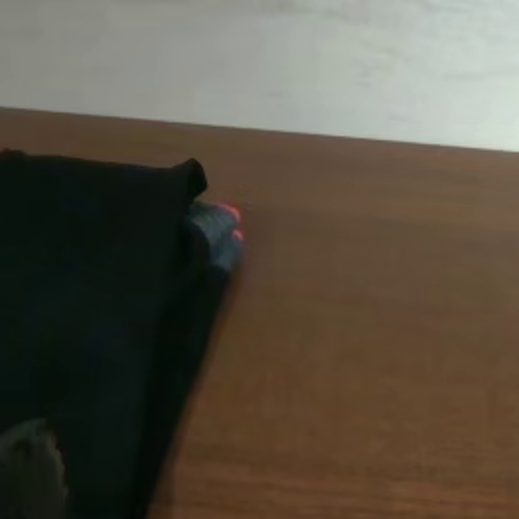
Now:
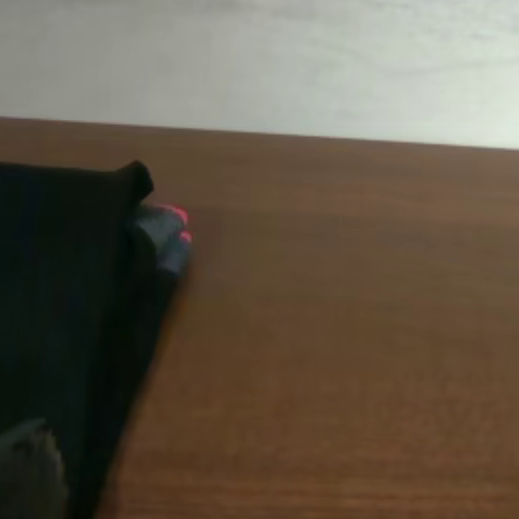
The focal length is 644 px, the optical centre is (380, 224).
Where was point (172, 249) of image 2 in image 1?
[225, 247]
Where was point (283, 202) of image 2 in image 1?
[332, 203]
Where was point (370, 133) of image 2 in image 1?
[417, 136]
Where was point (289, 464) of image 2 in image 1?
[340, 465]
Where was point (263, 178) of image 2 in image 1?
[312, 178]
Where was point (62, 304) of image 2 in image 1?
[121, 297]
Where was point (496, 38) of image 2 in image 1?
out of view
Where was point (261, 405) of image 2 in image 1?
[312, 404]
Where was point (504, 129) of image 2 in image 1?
out of view
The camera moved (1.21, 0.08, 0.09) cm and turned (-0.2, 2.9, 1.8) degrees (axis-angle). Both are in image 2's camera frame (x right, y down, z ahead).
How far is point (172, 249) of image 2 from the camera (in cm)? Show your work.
Match in image 1: (225, 247)
Lens distortion: small
Corrected for the turn = (225, 247) rotated by (0.2, -2.9, -1.8) degrees = (191, 250)
Shift in x = 191 - 172 = 19 px
Pixels from centre = 191 - 380 = -189 px
Depth = (focal length * move right - pixels from centre * move ahead) / shift = (644 * 1.21 - (-189) * 0.09) / 19 = (779.24 - (-17.01)) / 19 = 796.25 / 19 = 41.9 cm
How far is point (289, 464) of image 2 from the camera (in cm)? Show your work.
Match in image 1: (340, 465)
Lens distortion: small
Corrected for the turn = (340, 465) rotated by (0.2, -2.9, -1.8) degrees = (315, 465)
Shift in x = 315 - 289 = 26 px
Pixels from centre = 315 - 380 = -65 px
Depth = (focal length * move right - pixels from centre * move ahead) / shift = (644 * 1.21 - (-65) * 0.09) / 26 = (779.24 - (-5.85)) / 26 = 785.09 / 26 = 30.2 cm
